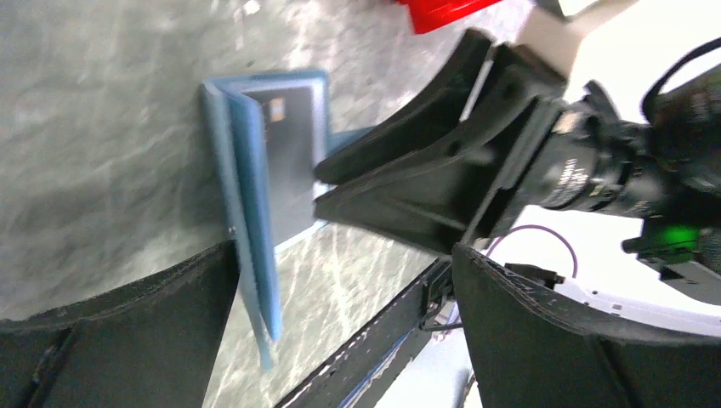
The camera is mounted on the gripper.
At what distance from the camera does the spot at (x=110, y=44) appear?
13.1 centimeters or so.

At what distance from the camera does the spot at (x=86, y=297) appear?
14.2 centimeters or so.

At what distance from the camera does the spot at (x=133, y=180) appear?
14.8 centimeters or so.

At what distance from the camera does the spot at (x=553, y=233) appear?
73.5 centimeters or so.

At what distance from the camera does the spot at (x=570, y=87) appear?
15.4 centimeters or so.

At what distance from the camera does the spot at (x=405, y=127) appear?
20.9 centimeters or so.

